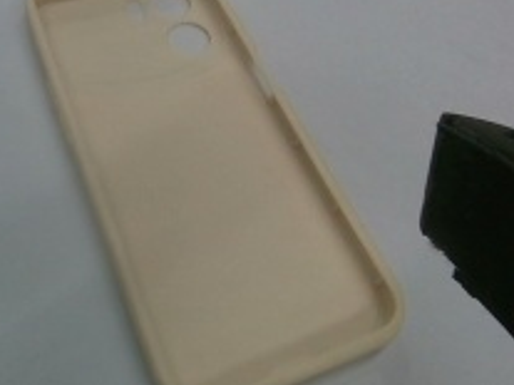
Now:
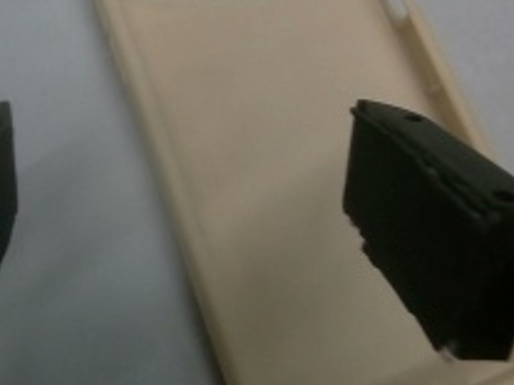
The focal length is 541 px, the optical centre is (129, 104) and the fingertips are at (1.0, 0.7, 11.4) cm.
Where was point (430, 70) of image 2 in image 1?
[291, 132]
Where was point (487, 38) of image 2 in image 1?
[337, 108]
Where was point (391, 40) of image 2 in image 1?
[266, 113]
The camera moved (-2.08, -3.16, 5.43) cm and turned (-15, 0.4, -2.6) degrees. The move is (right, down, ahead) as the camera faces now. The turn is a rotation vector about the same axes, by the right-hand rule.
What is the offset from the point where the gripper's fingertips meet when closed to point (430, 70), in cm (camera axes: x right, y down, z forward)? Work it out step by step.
In image 1: (291, 132)
Lens distortion: small
Corrected for the turn = (291, 132) rotated by (15, -0.4, 2.6) degrees = (292, -4)
Disparity in x = 292 − 430 = -138 px
Pixels from centre = 292 − 129 = 163 px
Depth = (focal length × move right − pixels from centre × move ahead) / disparity = (541 × (-2.08) − 163 × 5.43) / (-138) = (-1125.28 − 885.09) / (-138) = -2010.37 / (-138) = 14.6 cm
Right of the camera = (x − centre x) × depth / focal length = (430 − 129) × 14.6 / 541 = 8.1 cm
Down from the camera = (y − centre y) × depth / focal length = (70 − 104) × 14.6 / 541 = -0.9 cm
Offset = (right, down, depth) − fingertips = (8.1, -0.9, 14.6) − (1.0, 0.7, 11.4) = (7.1, -1.6, 3.2) cm
Would the fingertips close on that exact spot? no
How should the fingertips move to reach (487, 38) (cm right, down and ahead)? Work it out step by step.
In image 1: (337, 108)
Lens distortion: small
Corrected for the turn = (337, 108) rotated by (15, -0.4, 2.6) degrees = (342, -27)
Disparity in x = 342 − 487 = -145 px
Pixels from centre = 342 − 129 = 213 px
Depth = (focal length × move right − pixels from centre × move ahead) / disparity = (541 × (-2.08) − 213 × 5.43) / (-145) = (-1125.28 − 1156.59) / (-145) = -2281.87 / (-145) = 15.7 cm
Right of the camera ≈ 10.5 cm
Down from the camera ≈ -2.0 cm
Offset = (right, down, depth) − fingertips = (10.5, -2.0, 15.7) − (1.0, 0.7, 11.4) = (9.5, -2.7, 4.3) cm
Would the fingertips close on that exact spot? no
